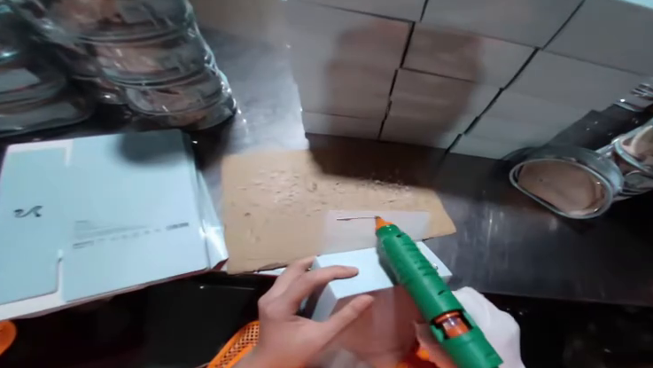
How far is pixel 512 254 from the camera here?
390 mm

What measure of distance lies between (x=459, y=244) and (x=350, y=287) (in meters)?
0.246

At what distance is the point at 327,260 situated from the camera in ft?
0.917

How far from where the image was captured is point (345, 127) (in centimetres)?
50.9

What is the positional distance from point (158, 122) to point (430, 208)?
49.9 cm

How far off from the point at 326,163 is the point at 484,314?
1.220 ft

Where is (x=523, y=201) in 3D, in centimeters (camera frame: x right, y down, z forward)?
(36.3, 4.1, 45.7)

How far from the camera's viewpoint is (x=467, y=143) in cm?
47.6

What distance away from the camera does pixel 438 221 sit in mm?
420

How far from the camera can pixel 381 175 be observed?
483mm

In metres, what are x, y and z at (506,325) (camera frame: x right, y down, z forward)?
(0.155, 0.163, 0.207)

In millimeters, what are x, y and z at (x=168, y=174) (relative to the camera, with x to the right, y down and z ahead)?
(-217, -15, 460)

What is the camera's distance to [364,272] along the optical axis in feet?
0.857

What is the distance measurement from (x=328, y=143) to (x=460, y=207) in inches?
11.10

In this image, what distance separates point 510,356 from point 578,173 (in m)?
0.379

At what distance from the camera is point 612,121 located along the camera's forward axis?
69.0 centimetres

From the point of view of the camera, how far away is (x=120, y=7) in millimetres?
350

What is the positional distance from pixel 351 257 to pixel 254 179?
10.57 inches
